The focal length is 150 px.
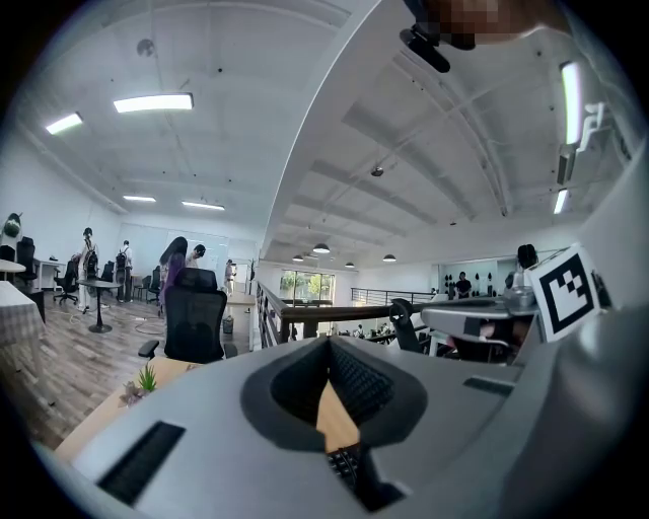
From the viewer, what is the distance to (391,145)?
2.11 metres

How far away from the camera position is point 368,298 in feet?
21.49

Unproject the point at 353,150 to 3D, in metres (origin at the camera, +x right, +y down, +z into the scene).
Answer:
(0.574, -2.135, 2.565)

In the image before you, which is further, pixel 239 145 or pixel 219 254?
pixel 219 254

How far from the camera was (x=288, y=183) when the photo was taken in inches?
58.13

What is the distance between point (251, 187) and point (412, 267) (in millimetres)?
6558

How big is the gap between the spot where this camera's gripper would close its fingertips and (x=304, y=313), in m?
0.71

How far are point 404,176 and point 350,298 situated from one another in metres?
5.67

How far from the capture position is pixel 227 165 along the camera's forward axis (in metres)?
2.93

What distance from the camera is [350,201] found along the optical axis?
423.7 cm

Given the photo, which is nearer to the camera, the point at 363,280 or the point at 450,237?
the point at 450,237

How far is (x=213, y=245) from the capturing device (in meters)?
4.23

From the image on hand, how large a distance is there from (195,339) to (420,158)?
4038mm

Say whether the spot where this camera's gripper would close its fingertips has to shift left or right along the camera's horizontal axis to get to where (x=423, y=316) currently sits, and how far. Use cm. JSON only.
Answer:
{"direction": "right", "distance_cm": 11.5}

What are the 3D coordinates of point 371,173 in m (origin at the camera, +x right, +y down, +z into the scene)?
(0.722, -1.305, 2.070)

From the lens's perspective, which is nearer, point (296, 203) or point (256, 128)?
point (256, 128)

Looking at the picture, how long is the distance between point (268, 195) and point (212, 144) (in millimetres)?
2077

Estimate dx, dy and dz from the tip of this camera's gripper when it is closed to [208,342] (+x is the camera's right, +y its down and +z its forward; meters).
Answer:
(-0.928, 0.605, 0.841)

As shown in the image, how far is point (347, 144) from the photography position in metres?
2.42

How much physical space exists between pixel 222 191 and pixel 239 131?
2.29 m

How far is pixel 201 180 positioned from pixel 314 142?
434.9cm

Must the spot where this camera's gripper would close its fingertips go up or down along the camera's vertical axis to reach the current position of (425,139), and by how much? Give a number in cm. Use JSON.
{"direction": "up", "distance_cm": 206.5}

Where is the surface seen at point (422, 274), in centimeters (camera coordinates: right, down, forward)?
(399.3, 59.0, 553.4)

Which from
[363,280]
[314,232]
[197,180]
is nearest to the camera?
[197,180]

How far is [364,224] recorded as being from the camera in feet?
17.07

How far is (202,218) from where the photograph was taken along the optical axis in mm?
4159

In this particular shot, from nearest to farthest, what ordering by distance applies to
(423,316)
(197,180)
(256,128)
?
(423,316)
(256,128)
(197,180)
